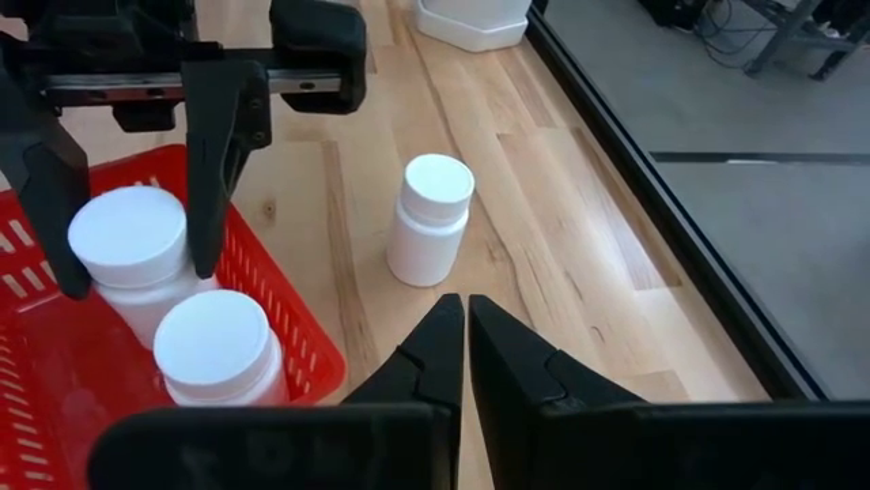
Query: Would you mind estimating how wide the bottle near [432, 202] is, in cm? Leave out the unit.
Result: 3.7
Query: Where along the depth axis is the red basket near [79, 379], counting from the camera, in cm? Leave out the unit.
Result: 19.7
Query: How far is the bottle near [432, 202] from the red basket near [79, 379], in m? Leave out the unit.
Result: 0.178
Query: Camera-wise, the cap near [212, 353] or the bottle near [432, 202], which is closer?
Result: cap
